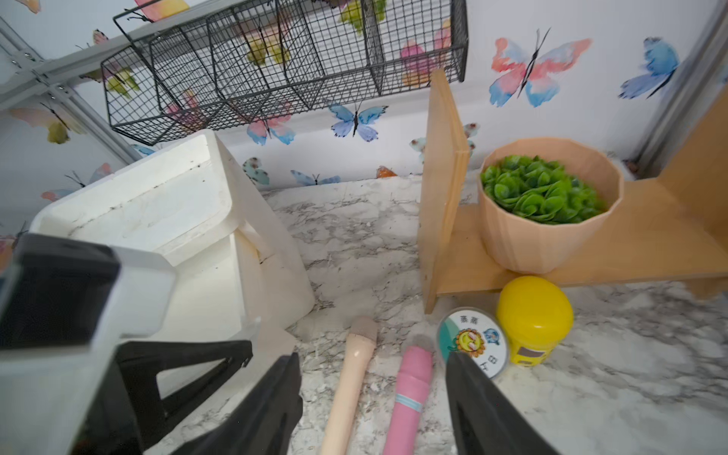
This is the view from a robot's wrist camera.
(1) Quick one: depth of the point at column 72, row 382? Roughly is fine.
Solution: ~4 in.
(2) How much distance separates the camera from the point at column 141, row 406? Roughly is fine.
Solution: ~5 in.
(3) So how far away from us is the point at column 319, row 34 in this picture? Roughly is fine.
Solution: ~17 in.
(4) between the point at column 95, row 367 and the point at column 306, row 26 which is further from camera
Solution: The point at column 306, row 26.
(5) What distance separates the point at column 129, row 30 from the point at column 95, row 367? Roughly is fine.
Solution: ~25 in.
